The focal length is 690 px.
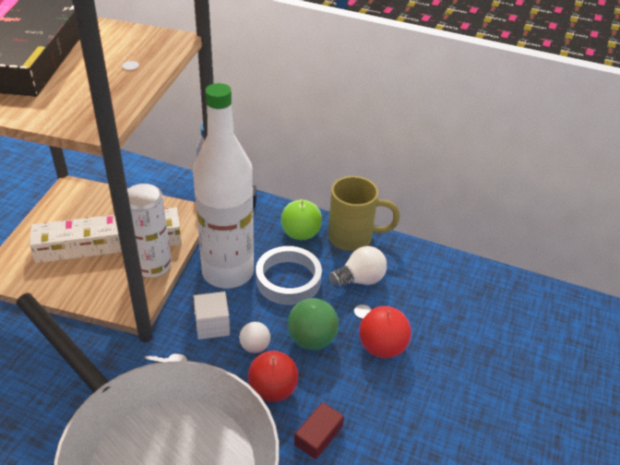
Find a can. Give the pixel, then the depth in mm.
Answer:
[150, 229], 912 mm

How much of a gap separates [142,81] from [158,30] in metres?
0.127

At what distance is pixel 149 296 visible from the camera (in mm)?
951

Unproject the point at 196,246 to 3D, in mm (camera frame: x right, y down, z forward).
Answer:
(-172, 22, 1045)

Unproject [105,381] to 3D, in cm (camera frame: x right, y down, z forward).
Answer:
(-24.0, 17.5, 81.1)

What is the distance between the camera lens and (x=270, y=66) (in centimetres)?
136.1

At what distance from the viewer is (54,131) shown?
28.54 inches

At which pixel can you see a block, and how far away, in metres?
(318, 430), 0.798 metres

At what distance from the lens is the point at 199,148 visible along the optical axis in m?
1.074

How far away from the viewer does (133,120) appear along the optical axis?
0.746 metres

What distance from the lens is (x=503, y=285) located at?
101.5 centimetres

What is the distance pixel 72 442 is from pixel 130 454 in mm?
67

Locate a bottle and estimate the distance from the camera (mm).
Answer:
[223,197], 873 mm

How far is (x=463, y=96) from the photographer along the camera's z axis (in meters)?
1.243

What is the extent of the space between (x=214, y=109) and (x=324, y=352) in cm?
34.4

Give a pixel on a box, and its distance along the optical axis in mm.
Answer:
(87, 237), 979 mm

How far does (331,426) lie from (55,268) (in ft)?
1.510

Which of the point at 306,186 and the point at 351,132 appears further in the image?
the point at 306,186

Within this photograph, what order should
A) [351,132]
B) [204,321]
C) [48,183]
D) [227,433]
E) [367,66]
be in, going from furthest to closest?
[351,132] → [367,66] → [48,183] → [204,321] → [227,433]

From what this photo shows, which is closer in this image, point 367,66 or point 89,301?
point 89,301

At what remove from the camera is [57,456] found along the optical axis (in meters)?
0.737
